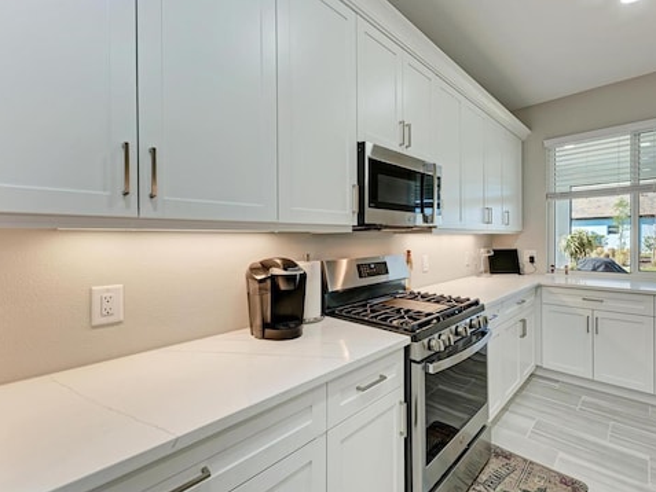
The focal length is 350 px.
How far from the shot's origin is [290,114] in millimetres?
1386

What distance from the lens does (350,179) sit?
1.64 metres

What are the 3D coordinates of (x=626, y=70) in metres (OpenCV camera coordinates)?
(2.64, -1.55, 2.72)

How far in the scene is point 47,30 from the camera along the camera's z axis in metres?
0.89

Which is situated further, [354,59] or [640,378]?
[640,378]

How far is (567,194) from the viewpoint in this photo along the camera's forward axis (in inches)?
130

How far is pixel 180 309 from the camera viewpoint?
1.43 meters

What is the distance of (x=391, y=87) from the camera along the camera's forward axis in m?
1.85

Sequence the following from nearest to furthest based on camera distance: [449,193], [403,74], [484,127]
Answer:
[403,74], [449,193], [484,127]

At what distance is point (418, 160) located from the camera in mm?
1993

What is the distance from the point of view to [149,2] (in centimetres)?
103

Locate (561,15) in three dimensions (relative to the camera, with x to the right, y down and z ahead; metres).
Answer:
(1.55, -1.52, 2.08)

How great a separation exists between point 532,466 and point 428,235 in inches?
64.9

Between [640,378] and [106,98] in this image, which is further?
[640,378]

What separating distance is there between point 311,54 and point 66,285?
47.8 inches

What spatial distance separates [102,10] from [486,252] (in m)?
3.53

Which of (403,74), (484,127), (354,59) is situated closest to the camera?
(354,59)

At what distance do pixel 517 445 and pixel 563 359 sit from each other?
46.4 inches

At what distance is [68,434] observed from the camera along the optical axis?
2.71 ft

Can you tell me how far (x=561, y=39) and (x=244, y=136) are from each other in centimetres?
256

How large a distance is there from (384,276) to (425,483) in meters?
1.07

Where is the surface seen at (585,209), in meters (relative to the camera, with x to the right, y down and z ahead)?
(2.63, -0.37, 3.23)
